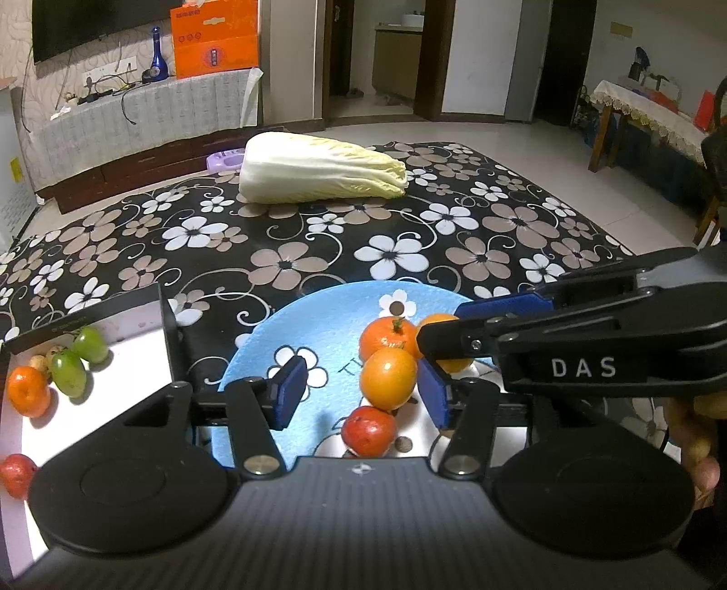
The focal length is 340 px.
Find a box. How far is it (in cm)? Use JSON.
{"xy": [213, 35], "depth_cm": 111.0}
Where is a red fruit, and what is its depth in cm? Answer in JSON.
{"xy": [369, 429], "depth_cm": 16.5}
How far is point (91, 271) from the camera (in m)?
0.286
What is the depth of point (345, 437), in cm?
16.9
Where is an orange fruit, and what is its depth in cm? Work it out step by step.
Location: (387, 380)
Opposite edges: (376, 407), (400, 348)
Span in the image = √((400 − 376)² + (407 − 348)²) = 64 px
True span ≈ 3.4 cm
Distance = focal length × true span / span in the image = 340 × 3.4 / 64 = 18.1 cm
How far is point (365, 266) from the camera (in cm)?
31.4
